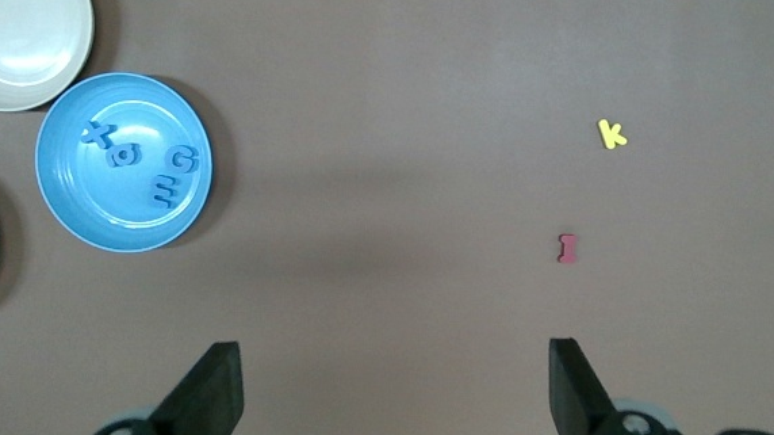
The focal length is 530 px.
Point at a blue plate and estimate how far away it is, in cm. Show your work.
Location: (122, 144)
Edge pixels: (123, 73), (123, 251)
Span in the image = 251 − 73 = 178 px
Real span ≈ 19.7 cm
Distance = focal length × real span / span in the image = 530 × 19.7 / 178 = 58.7 cm
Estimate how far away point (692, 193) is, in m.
0.575
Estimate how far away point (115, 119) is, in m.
0.588
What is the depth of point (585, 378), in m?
0.123
